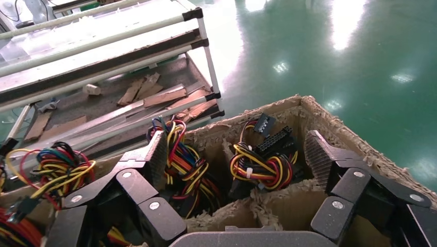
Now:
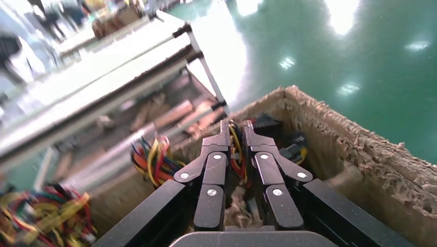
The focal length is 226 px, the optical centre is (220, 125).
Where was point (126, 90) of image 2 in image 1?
[125, 61]
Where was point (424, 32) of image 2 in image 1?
[413, 67]
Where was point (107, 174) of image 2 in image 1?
[86, 144]
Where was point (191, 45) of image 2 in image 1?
[198, 30]
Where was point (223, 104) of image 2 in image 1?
[217, 95]
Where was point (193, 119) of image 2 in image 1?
[185, 105]
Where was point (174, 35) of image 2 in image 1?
[183, 17]
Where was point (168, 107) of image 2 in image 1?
[160, 88]
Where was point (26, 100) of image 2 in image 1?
[9, 49]
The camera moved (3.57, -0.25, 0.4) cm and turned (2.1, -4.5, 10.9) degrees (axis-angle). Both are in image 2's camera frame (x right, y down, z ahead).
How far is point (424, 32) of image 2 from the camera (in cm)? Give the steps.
Same point in image 1: (413, 67)
Lens distortion: small
Corrected for the turn = (413, 67) rotated by (-2.1, 4.5, -10.9) degrees = (428, 33)
Shift in x = 428 - 424 = 4 px, too small to triangulate
Depth by eye ≈ 172.9 cm
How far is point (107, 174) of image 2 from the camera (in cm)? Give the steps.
Same point in image 1: (86, 144)
Lens distortion: small
Corrected for the turn = (86, 144) rotated by (-2.1, 4.5, -10.9) degrees = (115, 174)
Shift in x = 115 - 107 = 8 px, too small to triangulate
Depth by eye ≈ 115.0 cm
